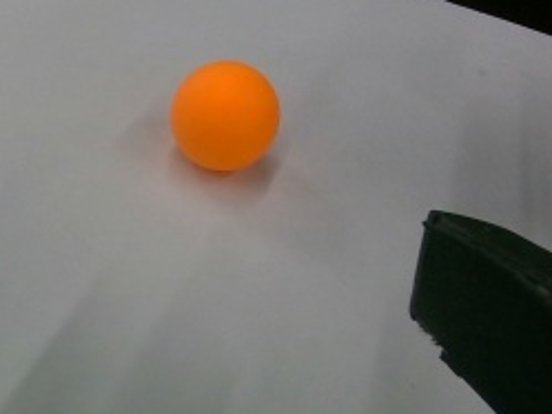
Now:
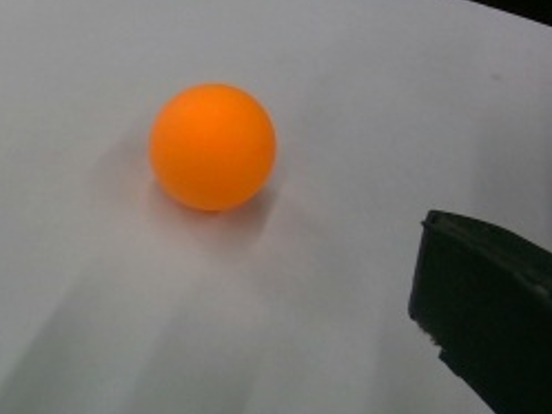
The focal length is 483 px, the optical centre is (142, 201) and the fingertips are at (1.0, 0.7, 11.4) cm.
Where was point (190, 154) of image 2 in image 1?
[208, 118]
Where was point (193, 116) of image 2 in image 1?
[211, 86]
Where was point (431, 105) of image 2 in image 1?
[420, 94]
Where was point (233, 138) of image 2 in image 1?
[245, 107]
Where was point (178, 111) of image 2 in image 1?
[197, 84]
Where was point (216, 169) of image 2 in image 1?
[229, 131]
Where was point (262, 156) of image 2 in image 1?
[269, 122]
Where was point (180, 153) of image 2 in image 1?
[199, 120]
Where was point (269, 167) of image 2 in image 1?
[275, 132]
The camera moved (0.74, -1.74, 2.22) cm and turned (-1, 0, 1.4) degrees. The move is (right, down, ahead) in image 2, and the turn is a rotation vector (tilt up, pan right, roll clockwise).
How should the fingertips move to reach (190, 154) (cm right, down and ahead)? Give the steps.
Match in image 1: (208, 118)
Lens distortion: small
Corrected for the turn = (208, 118) rotated by (1, 0, -1.4) degrees = (206, 108)
Parallax in y = 108 − 154 = -46 px
Pixels from centre = 108 − 201 = -93 px
Depth = (focal length × move down − pixels from centre × move ahead) ÷ parallax = (483 × (-1.74) − (-93) × 2.22) ÷ (-46) = (-840.42 − (-206.46)) ÷ (-46) = -633.96 ÷ (-46) = 13.8 cm
Right of the camera = (x − centre x) × depth ÷ focal length = (190 − 142) × 13.8 ÷ 483 = 1.4 cm
Down from the camera = (y − centre y) × depth ÷ focal length = (154 − 201) × 13.8 ÷ 483 = -1.3 cm
From the fingertips = (right, down, depth) − fingertips = (1.4, -1.3, 13.8) − (1.0, 0.7, 11.4) = (0.4, -2.0, 2.4) cm
Between the fingers? no
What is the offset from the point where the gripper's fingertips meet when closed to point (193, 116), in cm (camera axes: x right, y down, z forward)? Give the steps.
Match in image 1: (211, 86)
Lens distortion: small
Corrected for the turn = (211, 86) rotated by (1, 0, -1.4) degrees = (208, 75)
Parallax in y = 75 − 116 = -41 px
Pixels from centre = 75 − 201 = -126 px
Depth = (focal length × move down − pixels from centre × move ahead) ÷ parallax = (483 × (-1.74) − (-126) × 2.22) ÷ (-41) = (-840.42 − (-279.72)) ÷ (-41) = -560.7 ÷ (-41) = 13.7 cm
Right of the camera = (x − centre x) × depth ÷ focal length = (193 − 142) × 13.7 ÷ 483 = 1.4 cm
Down from the camera = (y − centre y) × depth ÷ focal length = (116 − 201) × 13.7 ÷ 483 = -2.4 cm
From the fingertips = (right, down, depth) − fingertips = (1.4, -2.4, 13.7) − (1.0, 0.7, 11.4) = (0.4, -3.1, 2.3) cm
Between the fingers? no
